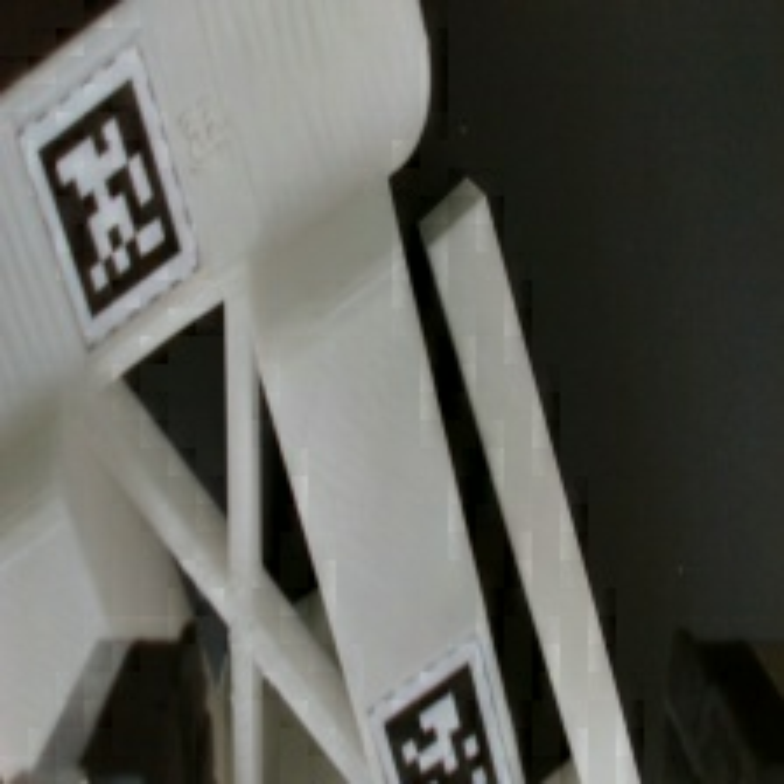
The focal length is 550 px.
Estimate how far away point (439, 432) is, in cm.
10.8
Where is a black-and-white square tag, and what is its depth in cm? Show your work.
Position in the image: (99, 166)
Edges: (48, 216), (171, 176)
Size in pixels = √((171 - 48)² + (216 - 176)²) = 129 px
True size ≈ 2.3 cm
Depth = focal length × true size / size in pixels = 550 × 2.3 / 129 = 9.8 cm
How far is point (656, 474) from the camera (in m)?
0.223
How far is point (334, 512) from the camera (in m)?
0.107
